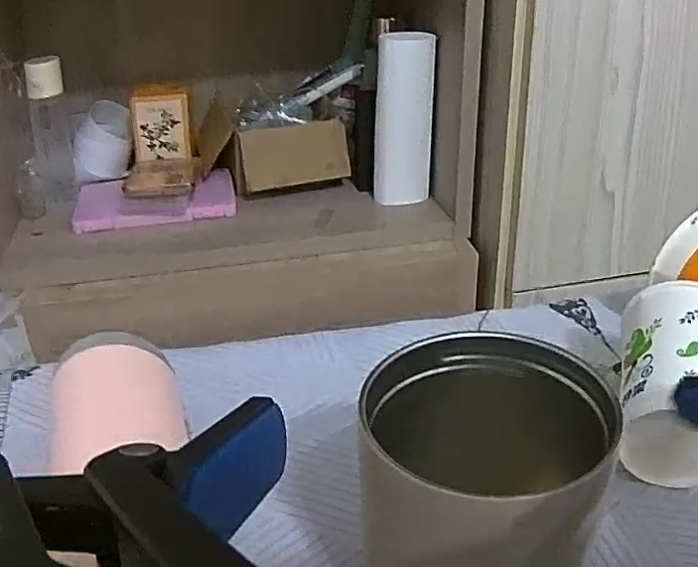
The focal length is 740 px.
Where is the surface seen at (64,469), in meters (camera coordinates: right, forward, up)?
(-0.108, 0.257, -0.069)

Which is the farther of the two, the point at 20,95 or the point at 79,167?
the point at 79,167

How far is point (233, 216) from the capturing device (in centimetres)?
76.1

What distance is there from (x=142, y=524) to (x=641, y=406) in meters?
0.263

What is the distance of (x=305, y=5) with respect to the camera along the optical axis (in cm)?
86.3

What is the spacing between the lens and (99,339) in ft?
1.025

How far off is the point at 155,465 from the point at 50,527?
0.019 m

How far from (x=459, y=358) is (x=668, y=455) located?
0.439 ft

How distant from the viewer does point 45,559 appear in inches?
2.80

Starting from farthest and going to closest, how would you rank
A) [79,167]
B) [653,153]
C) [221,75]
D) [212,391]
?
[221,75] > [79,167] > [653,153] > [212,391]

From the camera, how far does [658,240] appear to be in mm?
729

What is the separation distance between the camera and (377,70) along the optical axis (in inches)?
30.69

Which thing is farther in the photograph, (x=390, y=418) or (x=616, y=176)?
(x=616, y=176)

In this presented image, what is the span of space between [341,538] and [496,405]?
0.357 ft

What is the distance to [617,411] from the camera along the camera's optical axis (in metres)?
0.199

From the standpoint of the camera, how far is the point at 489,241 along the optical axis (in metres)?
0.718

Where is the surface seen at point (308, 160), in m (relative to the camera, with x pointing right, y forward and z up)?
(-0.045, 0.789, 0.131)

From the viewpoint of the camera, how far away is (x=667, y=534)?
0.283 metres

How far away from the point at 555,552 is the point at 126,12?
2.671 ft

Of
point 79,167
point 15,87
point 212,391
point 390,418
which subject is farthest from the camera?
point 79,167

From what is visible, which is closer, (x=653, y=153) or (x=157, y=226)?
(x=653, y=153)

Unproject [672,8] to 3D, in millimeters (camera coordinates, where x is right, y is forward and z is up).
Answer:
(292, 604, 255)

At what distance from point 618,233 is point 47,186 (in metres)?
0.617
